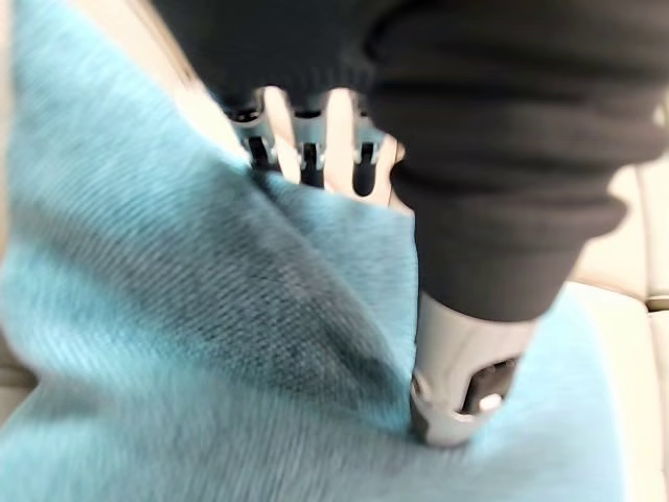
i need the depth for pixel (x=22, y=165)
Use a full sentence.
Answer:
As far as I can tell, pixel (x=22, y=165) is 11.6 cm from the camera.
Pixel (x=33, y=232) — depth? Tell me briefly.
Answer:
The camera's distance to pixel (x=33, y=232) comes out to 11.2 cm.
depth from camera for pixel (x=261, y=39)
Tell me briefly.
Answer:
The image puts pixel (x=261, y=39) at a depth of 6.1 cm.
